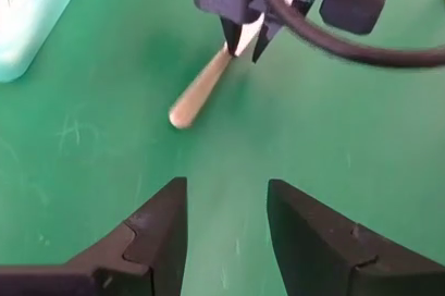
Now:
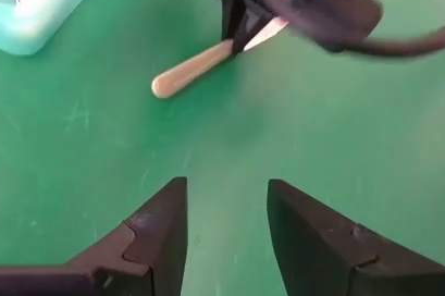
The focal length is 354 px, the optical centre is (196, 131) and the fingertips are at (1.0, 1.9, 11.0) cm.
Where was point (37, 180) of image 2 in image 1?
[38, 197]
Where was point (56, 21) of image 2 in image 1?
[35, 45]
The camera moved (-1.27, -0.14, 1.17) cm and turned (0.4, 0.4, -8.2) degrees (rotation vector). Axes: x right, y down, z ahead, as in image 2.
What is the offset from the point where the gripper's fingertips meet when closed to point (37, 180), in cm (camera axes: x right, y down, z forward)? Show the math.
Same point in image 1: (38, 197)
Lens distortion: small
With the camera's turn undone = (38, 197) rotated by (-0.4, -0.4, 8.2) degrees = (27, 176)
Disparity in x = 27 - 37 = -10 px
Pixels from centre = 27 - 196 = -169 px
Depth = (focal length × move right - pixels from centre × move ahead) / disparity = (354 × (-1.27) - (-169) × 1.17) / (-10) = (-449.58 - (-197.73)) / (-10) = -251.85 / (-10) = 25.2 cm
Right of the camera = (x - centre x) × depth / focal length = (37 - 196) × 25.2 / 354 = -11.3 cm
Down from the camera = (y - centre y) × depth / focal length = (180 - 131) × 25.2 / 354 = 3.5 cm
Offset = (right, down, depth) - fingertips = (-11.3, 3.5, 25.2) - (1.0, 1.9, 11.0) = (-12.3, 1.6, 14.2) cm
Is that point where the fingertips would close? no
